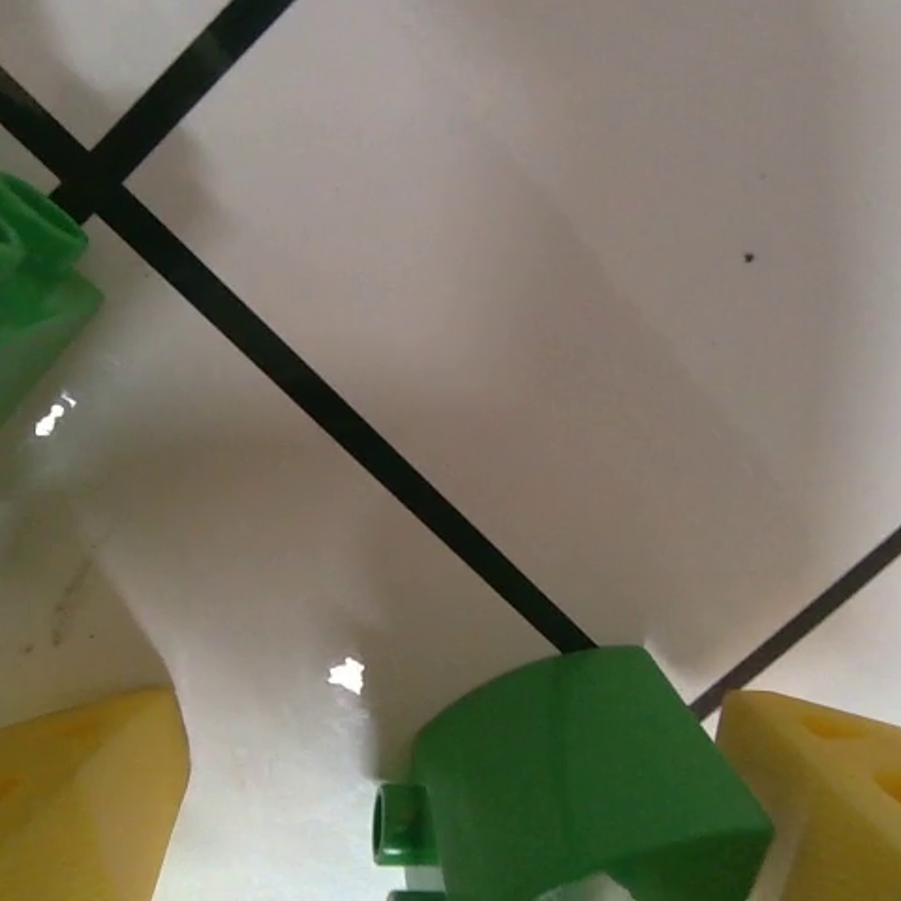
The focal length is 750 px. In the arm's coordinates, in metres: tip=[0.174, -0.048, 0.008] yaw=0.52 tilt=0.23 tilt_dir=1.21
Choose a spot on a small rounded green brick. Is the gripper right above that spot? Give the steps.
Small rounded green brick: pixel (582, 779)
Where the gripper would land: (448, 725)
Gap right in the image ≈ 0.011 m
Gap up in the image ≈ 0.005 m (measured parallel to the ground, though from here the point appears below the landing spot)
Image right, in the arm's axes = (cos(yaw), sin(yaw)) = (cos(0.52), sin(0.52)) = (0.868, 0.497)
Image up, in the arm's axes = (-sin(yaw), cos(yaw)) = (-0.497, 0.868)
Move = gap right × image right + gap up × image up = 0.011 × (0.868, 0.497) + 0.005 × (-0.497, 0.868) = (0.007, 0.010) m
New position = tip + move = (0.174, -0.048) + (0.007, 0.010) = (0.181, -0.038) m
Length of the move = √(0.007² + 0.010²) = 0.012 m
Lined up (within 0.02 m)? 0.012 < 0.02, so yes
